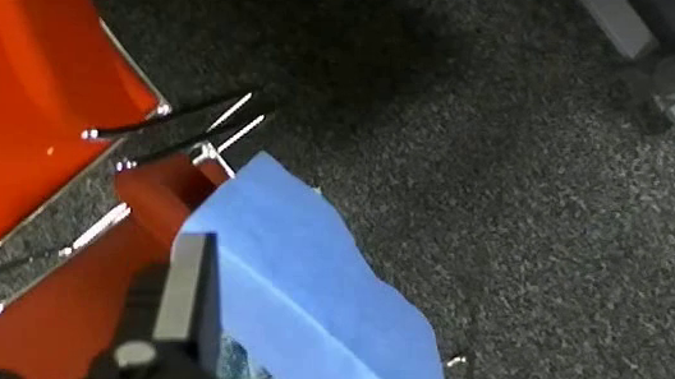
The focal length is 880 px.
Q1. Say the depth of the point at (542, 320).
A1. 1.34 metres.

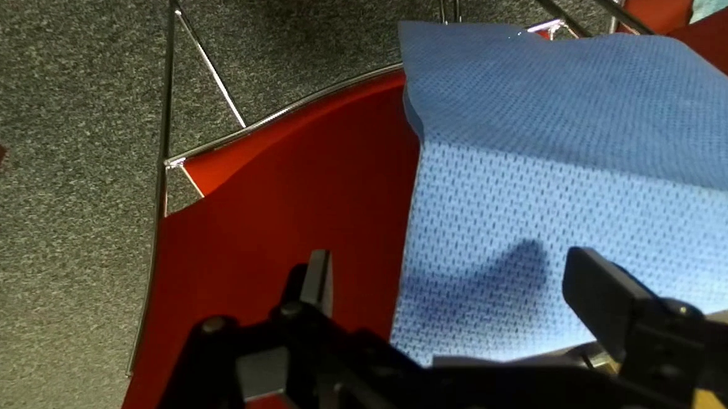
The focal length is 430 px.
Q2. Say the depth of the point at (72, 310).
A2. 1.22 metres.

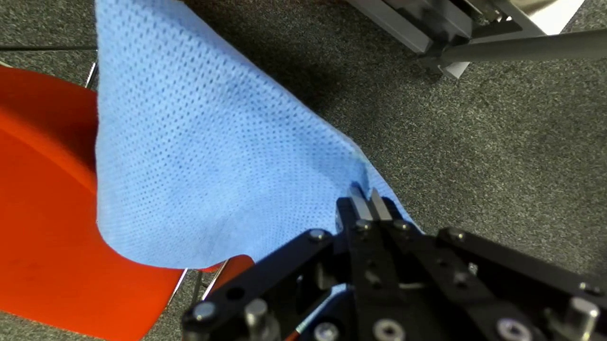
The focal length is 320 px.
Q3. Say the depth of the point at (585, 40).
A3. 0.47 metres.

